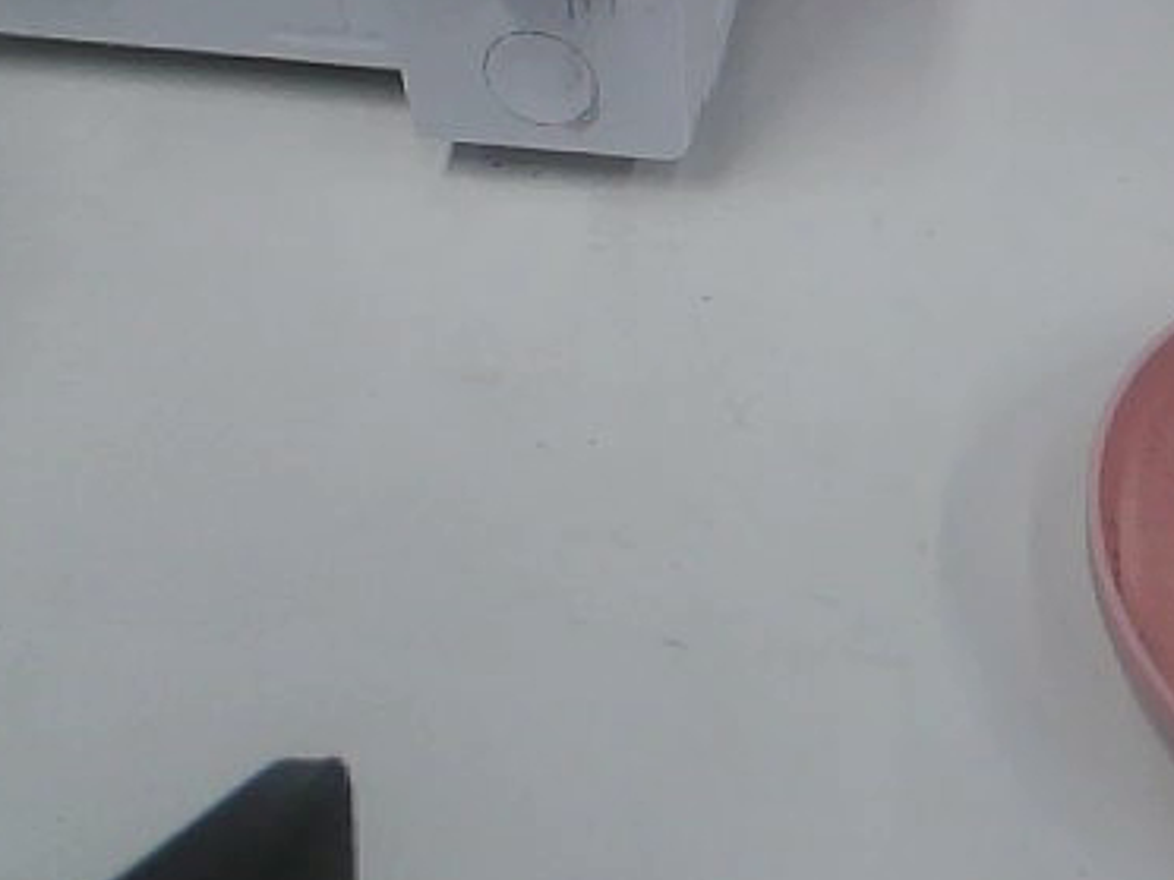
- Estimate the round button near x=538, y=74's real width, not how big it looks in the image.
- around 3.5cm
